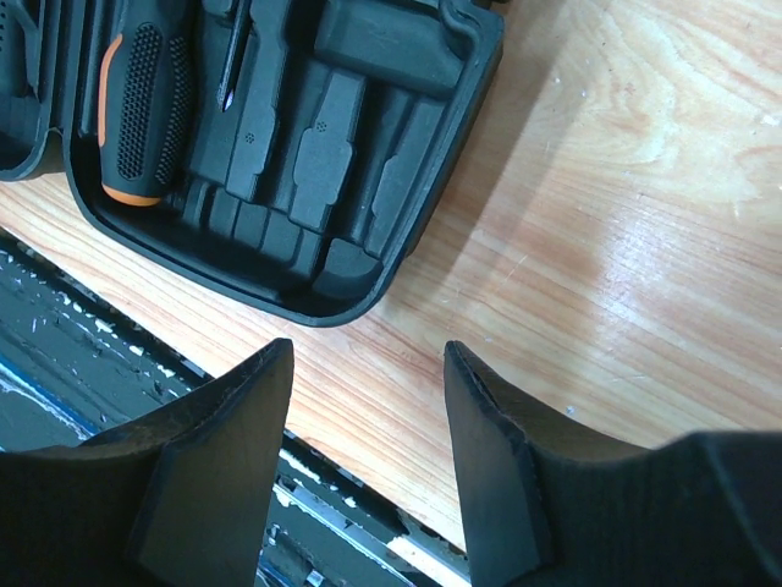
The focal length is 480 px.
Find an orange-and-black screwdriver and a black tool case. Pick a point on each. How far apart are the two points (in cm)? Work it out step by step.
Orange-and-black screwdriver: at (148, 78), depth ≈ 16.2 cm
Black tool case: at (308, 186), depth ≈ 15.9 cm
Gap across the image ≈ 6.8 cm
Depth gap = 16.2 - 15.9 = 0.3 cm
Total distance = sqrt(gap across the image^2 + depth gap^2) = sqrt(6.8^2 + 0.3^2) = 6.8 cm
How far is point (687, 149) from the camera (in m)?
0.143
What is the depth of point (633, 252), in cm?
15.4
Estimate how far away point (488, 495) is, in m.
0.088
